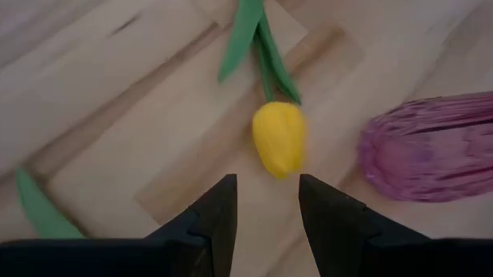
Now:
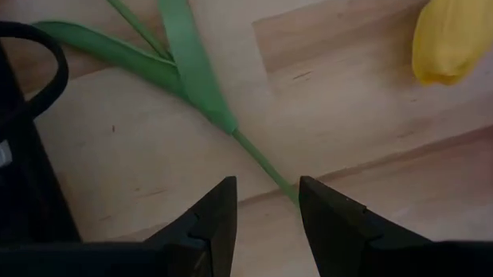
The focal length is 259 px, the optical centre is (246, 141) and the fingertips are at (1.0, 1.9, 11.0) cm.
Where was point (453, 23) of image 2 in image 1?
[272, 139]
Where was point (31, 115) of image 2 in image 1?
out of view
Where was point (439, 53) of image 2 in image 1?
[276, 160]
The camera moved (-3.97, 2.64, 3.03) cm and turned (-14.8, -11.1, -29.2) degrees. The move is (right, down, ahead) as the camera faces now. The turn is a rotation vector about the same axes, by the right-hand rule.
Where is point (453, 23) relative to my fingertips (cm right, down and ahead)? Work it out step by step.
Same point in image 1: (272, 139)
Lens distortion: small
Corrected for the turn = (272, 139) rotated by (14.8, 11.1, 29.2) degrees = (339, 99)
Shift in x = 339 - 453 = -114 px
Pixels from centre = 339 - 246 = 93 px
Depth = (focal length * move right - pixels from centre * move ahead) / shift = (259 * (-3.97) - 93 * 3.03) / (-114) = (-1028.23 - 281.79) / (-114) = -1310.02 / (-114) = 11.5 cm
Right of the camera = (x - centre x) * depth / focal length = (453 - 246) * 11.5 / 259 = 9.2 cm
Down from the camera = (y - centre y) * depth / focal length = (23 - 141) * 11.5 / 259 = -5.2 cm
From the fingertips = (right, down, depth) - fingertips = (9.2, -5.2, 11.5) - (1.0, 1.9, 11.0) = (8.2, -7.1, 0.5) cm
If I closed now, would that point be between the fingertips? no
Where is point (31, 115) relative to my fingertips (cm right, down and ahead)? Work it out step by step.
Same point in image 1: out of view, so can't triangulate
Estimated depth ~ 13.1 cm
Right of the camera ~ -11.0 cm
Down from the camera ~ -1.4 cm
From the fingertips = (right, down, depth) - fingertips = (-11.0, -1.4, 13.1) - (1.0, 1.9, 11.0) = (-12.0, -3.3, 2.1) cm
If I closed now, would that point be between the fingertips? no
